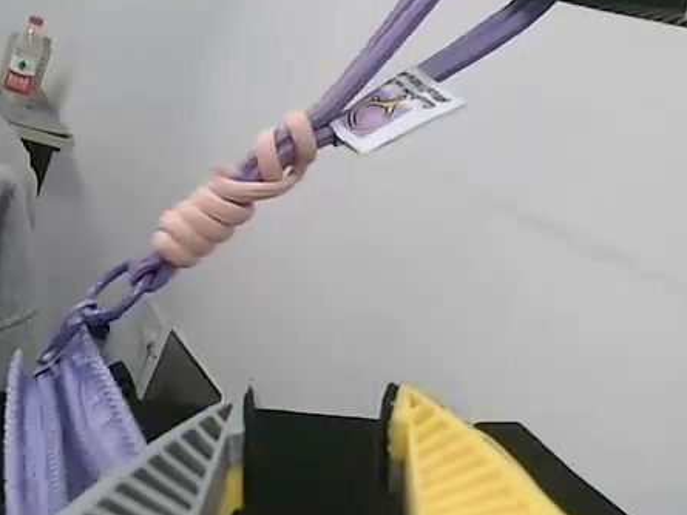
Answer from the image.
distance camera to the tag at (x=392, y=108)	0.203 metres
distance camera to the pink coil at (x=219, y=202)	0.247 metres
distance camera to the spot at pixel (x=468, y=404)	0.889 metres
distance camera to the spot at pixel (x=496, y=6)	0.977 metres
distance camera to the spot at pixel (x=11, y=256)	0.501 metres
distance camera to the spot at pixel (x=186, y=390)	1.469 metres
